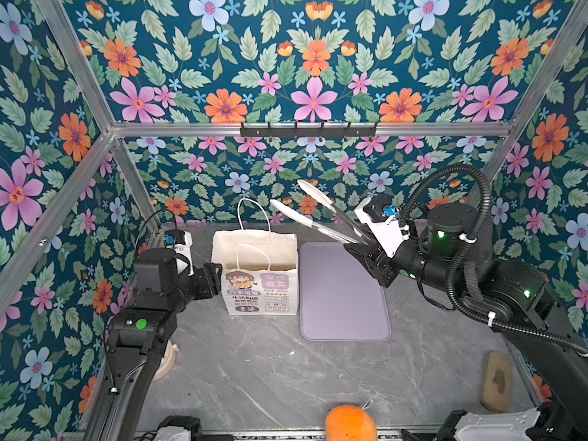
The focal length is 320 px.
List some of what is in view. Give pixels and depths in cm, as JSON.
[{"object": "black hook rail", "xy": [267, 131], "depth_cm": 93.4}, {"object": "orange plush toy", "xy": [352, 439], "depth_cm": 69.5}]
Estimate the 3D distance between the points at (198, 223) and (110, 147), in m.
0.411
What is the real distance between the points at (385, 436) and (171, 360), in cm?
59.2
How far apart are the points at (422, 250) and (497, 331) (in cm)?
14.0
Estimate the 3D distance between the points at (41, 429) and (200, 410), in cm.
34.8
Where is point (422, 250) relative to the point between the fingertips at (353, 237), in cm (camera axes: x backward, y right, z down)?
11.7, 7.8, 2.6
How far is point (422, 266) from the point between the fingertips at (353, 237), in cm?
15.4
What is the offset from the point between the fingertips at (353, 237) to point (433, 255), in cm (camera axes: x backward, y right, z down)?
15.7, 7.6, 3.3
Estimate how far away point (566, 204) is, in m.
0.792
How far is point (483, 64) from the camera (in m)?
0.822
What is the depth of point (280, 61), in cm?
81.3
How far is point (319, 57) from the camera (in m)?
0.807
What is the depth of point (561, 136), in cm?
79.8
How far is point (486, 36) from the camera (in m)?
0.770
